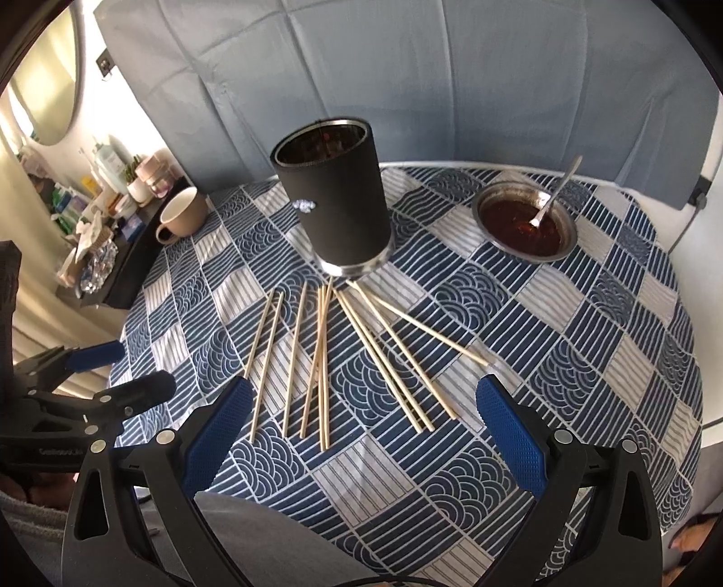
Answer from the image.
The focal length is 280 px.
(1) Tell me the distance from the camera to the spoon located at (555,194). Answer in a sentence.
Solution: From where the picture was taken, the spoon located at (555,194) is about 29.3cm away.
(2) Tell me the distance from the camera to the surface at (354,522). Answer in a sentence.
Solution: From where the picture was taken, the surface at (354,522) is about 19.9cm away.
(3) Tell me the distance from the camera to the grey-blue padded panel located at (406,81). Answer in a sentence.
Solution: From where the picture was taken, the grey-blue padded panel located at (406,81) is about 30.0cm away.
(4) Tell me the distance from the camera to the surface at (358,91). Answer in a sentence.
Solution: From where the picture was taken, the surface at (358,91) is about 32.7cm away.
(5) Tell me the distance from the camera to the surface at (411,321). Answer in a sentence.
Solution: From where the picture was taken, the surface at (411,321) is about 29.5cm away.
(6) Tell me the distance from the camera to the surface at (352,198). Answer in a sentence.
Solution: From where the picture was taken, the surface at (352,198) is about 25.6cm away.
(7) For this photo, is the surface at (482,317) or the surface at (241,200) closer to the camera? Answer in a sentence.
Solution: Between the surface at (482,317) and the surface at (241,200), the one closer to the camera is the surface at (482,317).
